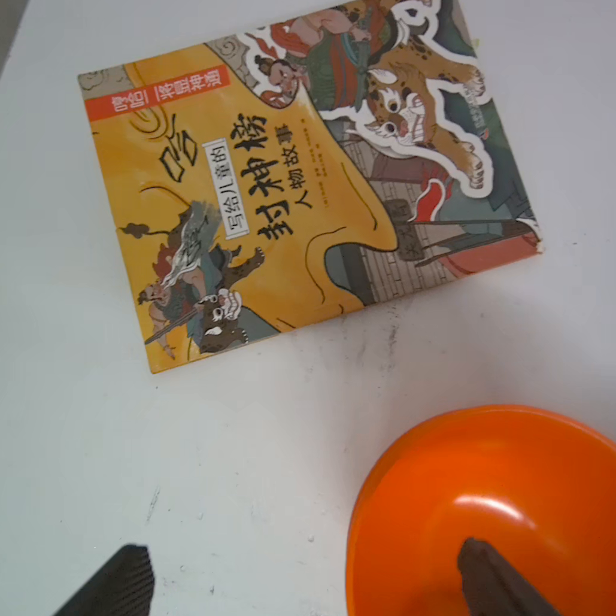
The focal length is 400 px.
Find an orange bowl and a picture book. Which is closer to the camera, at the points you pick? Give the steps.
Orange bowl: pixel (511, 476), depth ≈ 16.9 cm
Picture book: pixel (311, 177), depth ≈ 23.5 cm
Comparison: 16.9 < 23.5
Closer to the camera: orange bowl
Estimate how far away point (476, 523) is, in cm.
17.9
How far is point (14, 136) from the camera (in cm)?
26.9
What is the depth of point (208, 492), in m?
0.220
